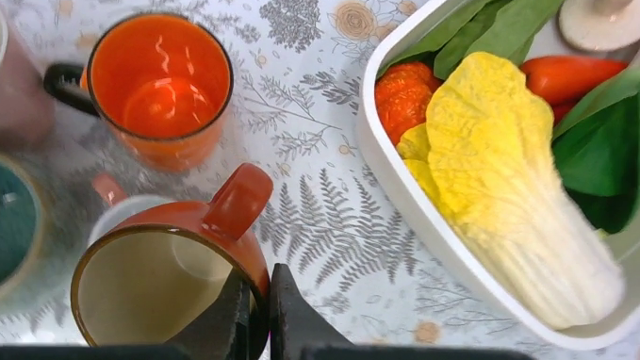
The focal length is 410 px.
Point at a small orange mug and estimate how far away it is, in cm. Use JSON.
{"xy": [155, 81], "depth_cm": 33.0}
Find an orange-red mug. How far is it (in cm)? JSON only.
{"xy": [152, 271], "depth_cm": 16.0}
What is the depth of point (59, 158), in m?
0.321
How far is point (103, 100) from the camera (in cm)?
26.4
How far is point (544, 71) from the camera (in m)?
0.356
